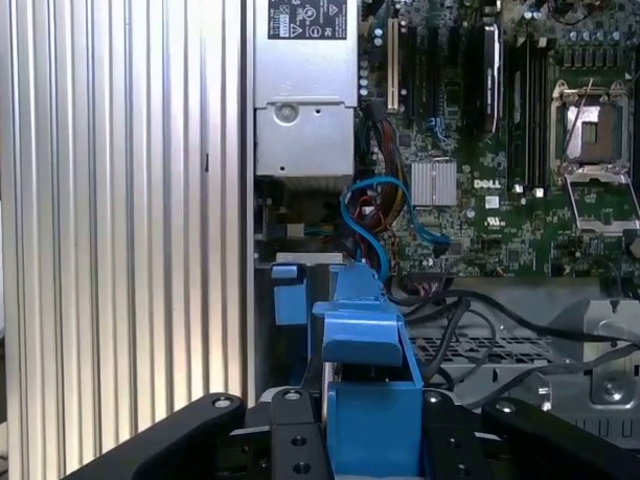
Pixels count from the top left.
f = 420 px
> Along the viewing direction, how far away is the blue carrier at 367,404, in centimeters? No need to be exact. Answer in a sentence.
From the lens, the blue carrier at 367,404 is about 10 cm away.
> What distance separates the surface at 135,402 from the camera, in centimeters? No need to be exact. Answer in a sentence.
The distance between the lens and the surface at 135,402 is 43 cm.
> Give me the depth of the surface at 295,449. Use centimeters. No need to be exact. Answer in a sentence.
The picture puts the surface at 295,449 at a depth of 9 cm.
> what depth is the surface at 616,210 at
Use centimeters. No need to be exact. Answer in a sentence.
Seen from the camera, the surface at 616,210 lies at a depth of 41 cm.
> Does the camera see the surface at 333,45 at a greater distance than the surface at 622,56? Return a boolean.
false
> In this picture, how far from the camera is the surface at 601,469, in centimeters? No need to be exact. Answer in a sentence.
The camera's distance to the surface at 601,469 comes out to 8 cm.
